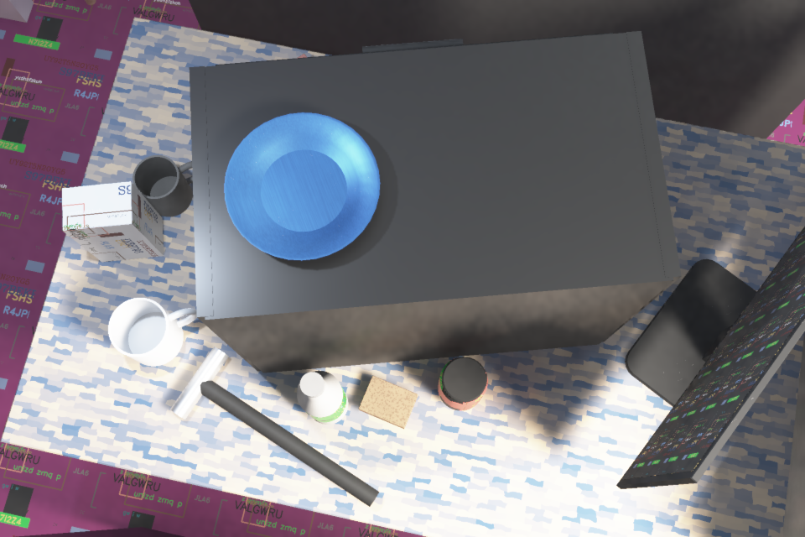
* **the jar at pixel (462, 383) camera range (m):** 1.3
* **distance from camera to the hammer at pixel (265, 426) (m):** 1.3
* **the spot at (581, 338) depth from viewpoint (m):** 1.3
